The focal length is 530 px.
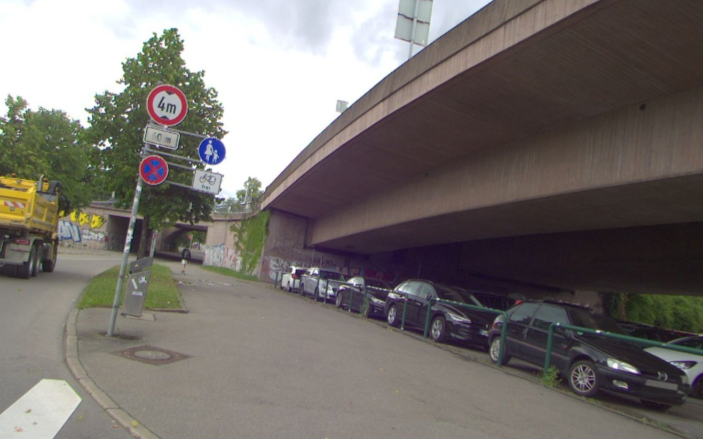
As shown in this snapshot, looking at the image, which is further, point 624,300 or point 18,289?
point 624,300

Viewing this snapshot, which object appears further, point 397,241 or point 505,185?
point 397,241

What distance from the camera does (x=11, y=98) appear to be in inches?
1787

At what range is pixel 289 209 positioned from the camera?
39.9 metres

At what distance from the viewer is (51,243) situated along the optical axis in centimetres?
1924

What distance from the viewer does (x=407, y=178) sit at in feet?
81.9

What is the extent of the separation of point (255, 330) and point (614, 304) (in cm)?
4565

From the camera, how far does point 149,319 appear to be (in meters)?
9.52

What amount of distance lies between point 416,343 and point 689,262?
59.4 feet

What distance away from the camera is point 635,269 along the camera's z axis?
94.0ft

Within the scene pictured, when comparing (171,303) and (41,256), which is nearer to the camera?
(171,303)

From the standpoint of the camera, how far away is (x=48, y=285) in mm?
14726

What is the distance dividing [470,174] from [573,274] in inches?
711

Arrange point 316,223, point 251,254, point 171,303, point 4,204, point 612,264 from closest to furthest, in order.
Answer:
point 171,303
point 4,204
point 612,264
point 316,223
point 251,254

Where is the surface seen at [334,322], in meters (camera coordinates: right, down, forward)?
(-0.45, 2.63, 13.91)

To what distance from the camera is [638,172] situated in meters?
14.0

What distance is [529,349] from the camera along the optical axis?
398 inches

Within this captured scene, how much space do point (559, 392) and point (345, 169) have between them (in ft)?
60.5

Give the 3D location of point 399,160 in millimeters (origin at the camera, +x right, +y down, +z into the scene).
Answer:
(1950, -2371, 22589)

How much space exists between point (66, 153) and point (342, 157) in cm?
3969

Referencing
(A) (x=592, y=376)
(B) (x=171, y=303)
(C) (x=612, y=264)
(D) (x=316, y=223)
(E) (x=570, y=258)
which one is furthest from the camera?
(D) (x=316, y=223)

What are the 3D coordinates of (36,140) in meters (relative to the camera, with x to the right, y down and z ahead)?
(-28.72, -7.03, 45.56)

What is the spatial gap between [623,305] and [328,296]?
35112mm
